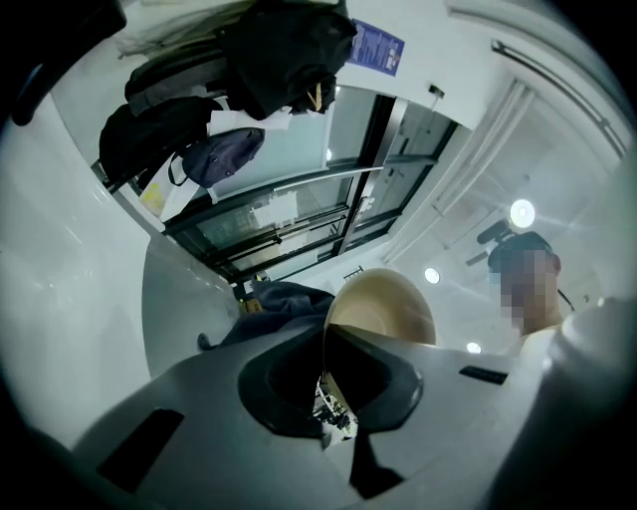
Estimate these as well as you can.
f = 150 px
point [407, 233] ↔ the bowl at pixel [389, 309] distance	15.8 feet
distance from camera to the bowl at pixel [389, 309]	0.4 feet
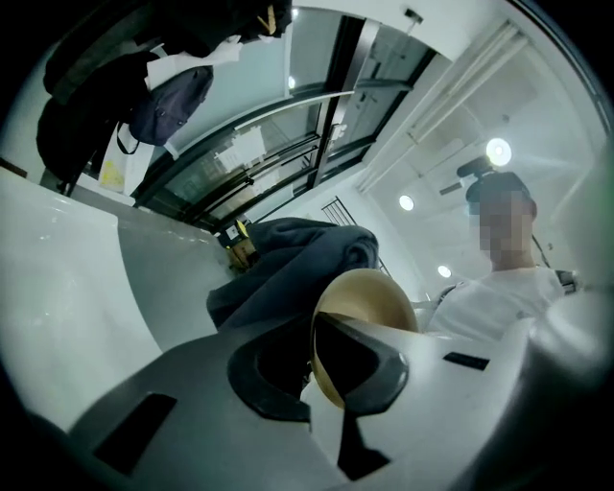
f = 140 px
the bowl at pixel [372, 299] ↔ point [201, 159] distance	5.8 feet
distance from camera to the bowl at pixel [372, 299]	0.4 feet
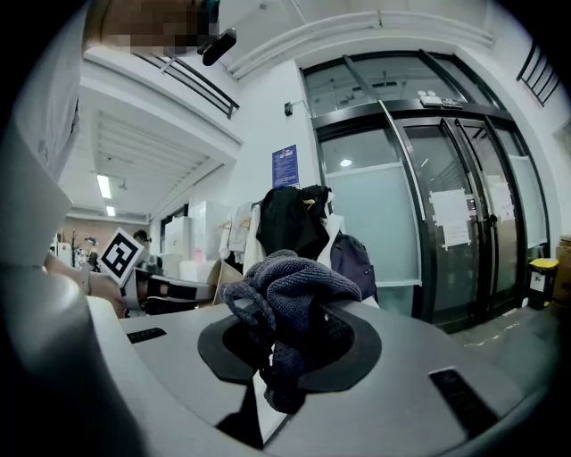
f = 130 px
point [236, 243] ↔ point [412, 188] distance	5.6 feet
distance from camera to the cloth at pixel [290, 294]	0.3 feet
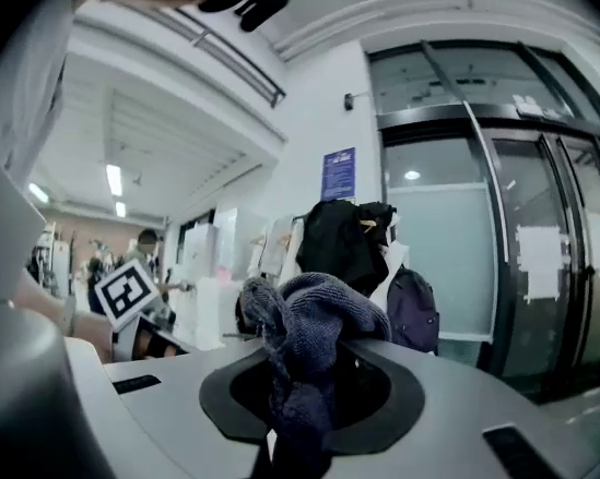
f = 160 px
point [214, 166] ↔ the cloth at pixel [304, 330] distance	9.5 feet
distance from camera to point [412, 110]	3.9 feet
